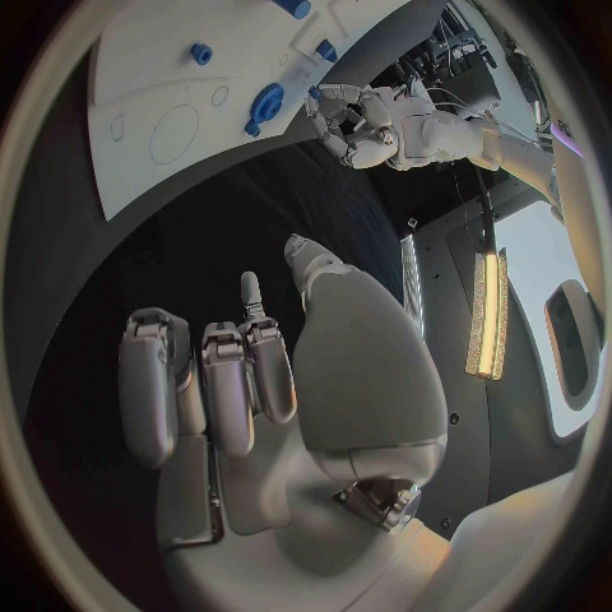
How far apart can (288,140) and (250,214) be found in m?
0.30

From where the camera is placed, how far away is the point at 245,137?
241 millimetres

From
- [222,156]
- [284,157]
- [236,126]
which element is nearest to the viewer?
[236,126]

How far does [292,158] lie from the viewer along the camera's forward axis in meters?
0.49

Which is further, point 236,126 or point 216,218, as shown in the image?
point 216,218

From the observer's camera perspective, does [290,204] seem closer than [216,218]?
No

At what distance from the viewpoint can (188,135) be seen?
5.47 inches

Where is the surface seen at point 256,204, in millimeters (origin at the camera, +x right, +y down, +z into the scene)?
(-101, -185, 360)

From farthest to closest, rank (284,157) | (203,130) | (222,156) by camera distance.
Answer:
(284,157), (222,156), (203,130)

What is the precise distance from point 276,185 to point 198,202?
0.23 metres

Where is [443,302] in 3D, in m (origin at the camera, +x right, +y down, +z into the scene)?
(1.739, -0.027, 1.677)

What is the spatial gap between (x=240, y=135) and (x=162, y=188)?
5.70 inches

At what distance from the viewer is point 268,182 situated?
0.39m

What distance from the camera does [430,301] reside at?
1854 millimetres

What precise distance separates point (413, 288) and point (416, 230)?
121.6 cm

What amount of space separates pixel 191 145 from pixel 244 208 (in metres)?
0.18

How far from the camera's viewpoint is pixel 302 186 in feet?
1.73

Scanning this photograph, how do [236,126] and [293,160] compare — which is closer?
[236,126]

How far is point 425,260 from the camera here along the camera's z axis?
89.20 inches

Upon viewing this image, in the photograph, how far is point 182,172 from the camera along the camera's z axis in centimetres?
19.5

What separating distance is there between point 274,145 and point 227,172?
0.661ft

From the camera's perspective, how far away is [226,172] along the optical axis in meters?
0.29

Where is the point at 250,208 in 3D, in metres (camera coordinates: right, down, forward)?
(-0.111, -0.172, 0.346)
